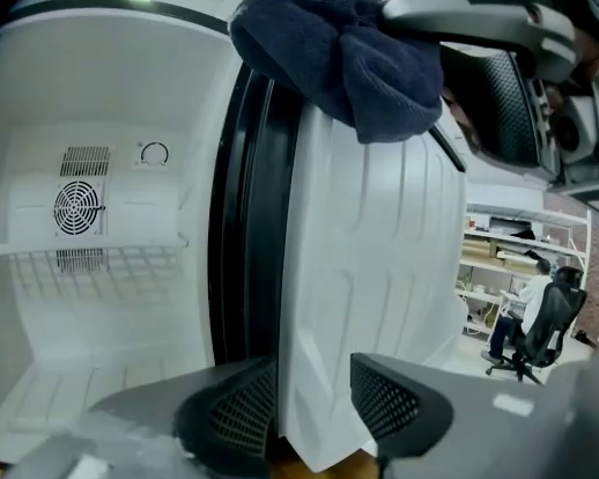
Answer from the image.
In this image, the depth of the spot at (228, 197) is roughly 96 millimeters.
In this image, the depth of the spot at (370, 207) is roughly 149 millimeters.
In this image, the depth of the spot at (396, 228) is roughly 169 millimeters.
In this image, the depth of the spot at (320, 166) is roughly 107 millimeters.
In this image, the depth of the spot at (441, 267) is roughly 217 millimeters.
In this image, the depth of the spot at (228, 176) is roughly 96 millimeters.
